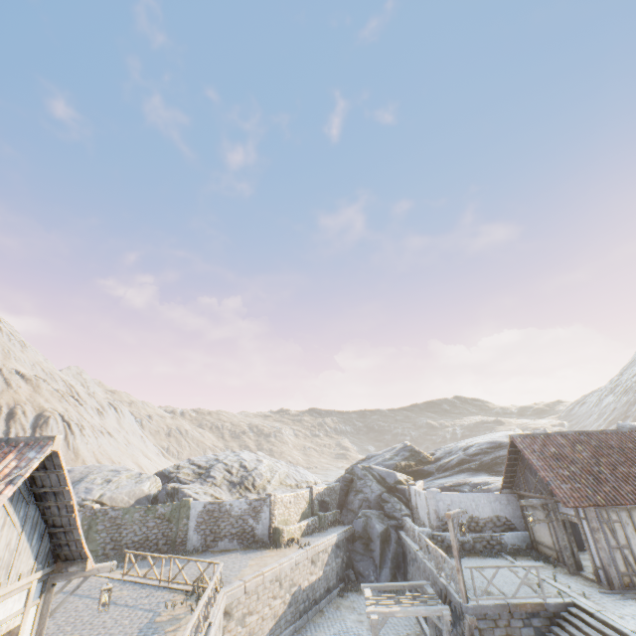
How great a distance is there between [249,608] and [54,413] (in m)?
49.3

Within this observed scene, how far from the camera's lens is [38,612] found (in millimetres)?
7848

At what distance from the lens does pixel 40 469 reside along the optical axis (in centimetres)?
729

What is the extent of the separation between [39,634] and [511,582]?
16858mm

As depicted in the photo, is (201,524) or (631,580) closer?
(631,580)

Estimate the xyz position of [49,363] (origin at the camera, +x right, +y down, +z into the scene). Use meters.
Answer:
(-66.62, 11.21, 78.81)

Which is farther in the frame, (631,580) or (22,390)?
(22,390)

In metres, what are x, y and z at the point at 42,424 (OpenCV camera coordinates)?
(-39.05, 15.13, 45.03)

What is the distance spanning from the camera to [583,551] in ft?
57.3

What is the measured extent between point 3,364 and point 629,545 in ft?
262

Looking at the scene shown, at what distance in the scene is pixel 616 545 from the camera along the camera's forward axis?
42.6 feet

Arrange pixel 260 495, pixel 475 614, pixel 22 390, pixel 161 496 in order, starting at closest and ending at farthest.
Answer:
1. pixel 475 614
2. pixel 161 496
3. pixel 260 495
4. pixel 22 390

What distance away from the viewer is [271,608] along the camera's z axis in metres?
16.5

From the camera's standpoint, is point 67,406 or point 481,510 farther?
point 67,406

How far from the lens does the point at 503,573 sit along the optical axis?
1491 cm

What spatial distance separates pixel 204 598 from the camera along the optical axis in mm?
10766

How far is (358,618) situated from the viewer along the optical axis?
61.1ft

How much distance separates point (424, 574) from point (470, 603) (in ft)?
22.0

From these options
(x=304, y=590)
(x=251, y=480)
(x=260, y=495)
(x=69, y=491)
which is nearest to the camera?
(x=69, y=491)

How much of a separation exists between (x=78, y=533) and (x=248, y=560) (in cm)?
1421

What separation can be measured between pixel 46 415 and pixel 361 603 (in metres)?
50.1

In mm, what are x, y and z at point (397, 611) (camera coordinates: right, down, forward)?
(3111, 11420, 12367)

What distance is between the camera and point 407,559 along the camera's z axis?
71.6 ft
